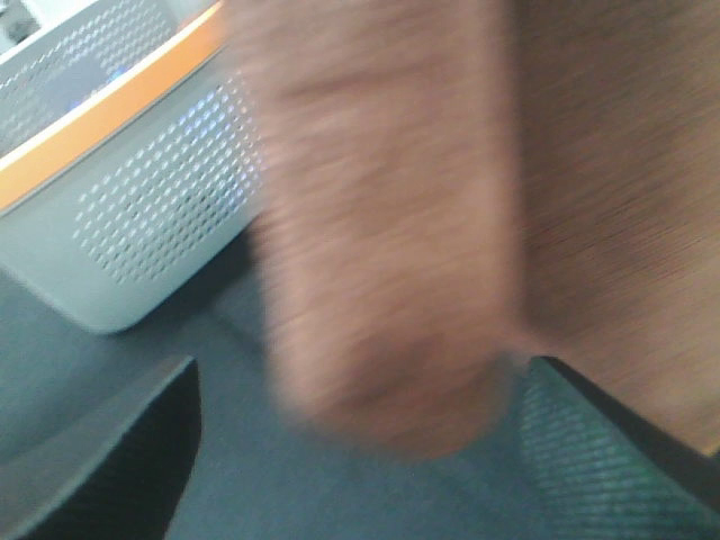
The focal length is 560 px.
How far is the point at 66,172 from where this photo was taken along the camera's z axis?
1.297 feet

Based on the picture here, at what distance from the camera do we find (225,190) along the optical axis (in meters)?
0.517

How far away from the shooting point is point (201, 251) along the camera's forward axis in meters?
0.528

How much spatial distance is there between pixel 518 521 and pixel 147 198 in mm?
355

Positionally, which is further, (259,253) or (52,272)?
(259,253)

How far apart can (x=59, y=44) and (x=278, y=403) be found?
47.0 cm

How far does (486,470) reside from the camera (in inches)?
14.24

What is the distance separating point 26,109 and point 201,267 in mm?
279

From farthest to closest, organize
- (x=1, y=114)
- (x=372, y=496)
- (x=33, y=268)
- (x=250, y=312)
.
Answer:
(x=1, y=114) > (x=250, y=312) > (x=33, y=268) > (x=372, y=496)

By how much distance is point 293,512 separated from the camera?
1.237 feet

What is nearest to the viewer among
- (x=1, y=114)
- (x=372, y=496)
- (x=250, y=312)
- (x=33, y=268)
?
(x=372, y=496)

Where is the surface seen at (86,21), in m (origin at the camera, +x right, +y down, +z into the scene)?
(-0.302, -0.252, 0.626)

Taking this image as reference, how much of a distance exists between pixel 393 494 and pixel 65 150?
31.8 cm

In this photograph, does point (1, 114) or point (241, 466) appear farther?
point (1, 114)

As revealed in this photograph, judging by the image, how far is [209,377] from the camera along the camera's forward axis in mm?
461

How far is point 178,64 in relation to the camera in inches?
16.40

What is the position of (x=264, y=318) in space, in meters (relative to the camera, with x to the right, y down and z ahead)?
(-0.082, 0.059, 0.485)

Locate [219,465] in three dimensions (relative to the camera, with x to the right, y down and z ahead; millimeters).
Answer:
(-102, 156, 412)

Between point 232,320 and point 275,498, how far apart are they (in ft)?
0.530

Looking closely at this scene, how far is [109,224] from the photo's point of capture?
44.3cm

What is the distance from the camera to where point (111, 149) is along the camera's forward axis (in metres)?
0.413

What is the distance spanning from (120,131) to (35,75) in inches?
11.25

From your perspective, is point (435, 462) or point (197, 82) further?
point (197, 82)
